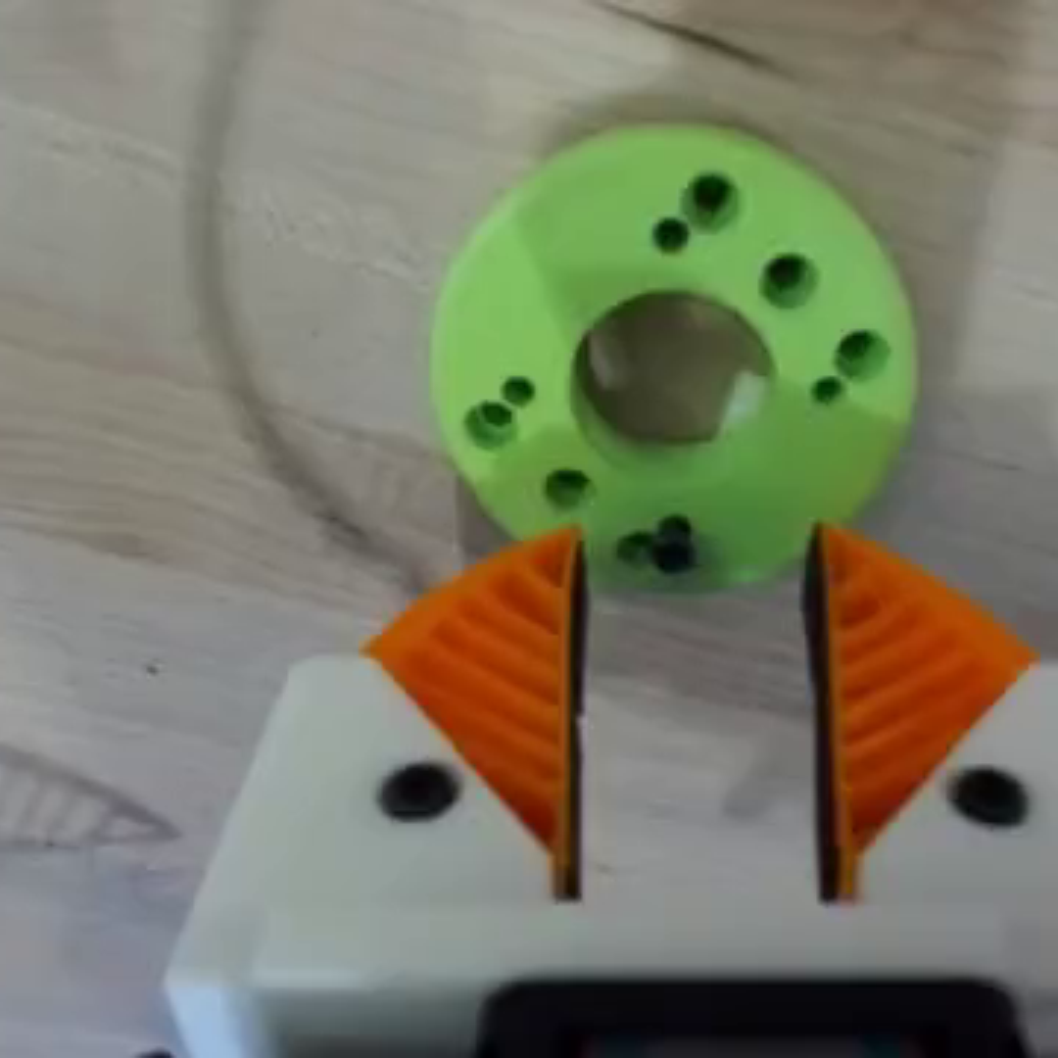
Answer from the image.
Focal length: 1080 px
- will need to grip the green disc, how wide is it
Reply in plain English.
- Side to side, the width of the green disc is about 8.6 centimetres.
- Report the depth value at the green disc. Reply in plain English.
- Along the camera's viewing axis, the green disc is 18.1 centimetres out.
